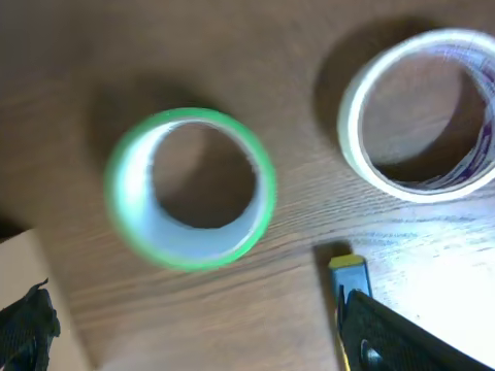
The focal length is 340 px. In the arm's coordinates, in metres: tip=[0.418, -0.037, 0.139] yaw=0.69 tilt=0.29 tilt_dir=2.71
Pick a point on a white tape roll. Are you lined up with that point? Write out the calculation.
White tape roll: pixel (489, 103)
Spot straight below the gripper: (226, 199)
Gap right in the image ≈ 0.154 m
Gap up in the image ≈ 0.064 m
Image right, in the arm's axes = (cos(yaw), sin(yaw)) = (cos(0.69), sin(0.69)) = (0.771, 0.637)
Image up, in the arm's axes = (-sin(yaw), cos(yaw)) = (-0.637, 0.771)
Move = gap right · image right + gap up · image up = 0.154 · (0.771, 0.637) + 0.064 · (-0.637, 0.771) = (0.078, 0.147) m
New position = tip + move = (0.418, -0.037) + (0.078, 0.147) = (0.496, 0.110) m
Length of the move = √(0.078² + 0.147²) = 0.166 m
Lined up (within 0.02 m)? 0.166 ≥ 0.02, so no
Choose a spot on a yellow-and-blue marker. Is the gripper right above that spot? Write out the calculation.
Yellow-and-blue marker: pixel (349, 280)
Spot straight below the gripper: (226, 199)
Gap right in the image ≈ 0.081 m
Gap up in the image ≈ -0.049 m
Image right, in the arm's axes = (cos(yaw), sin(yaw)) = (cos(0.69), sin(0.69)) = (0.771, 0.637)
Image up, in the arm's axes = (-sin(yaw), cos(yaw)) = (-0.637, 0.771)
Move = gap right · image right + gap up · image up = 0.081 · (0.771, 0.637) + (-0.049) · (-0.637, 0.771) = (0.094, 0.014) m
New position = tip + move = (0.418, -0.037) + (0.094, 0.014) = (0.512, -0.023) m
Length of the move = √(0.094² + 0.014²) = 0.095 m
Lined up (within 0.02 m)? 0.095 ≥ 0.02, so no
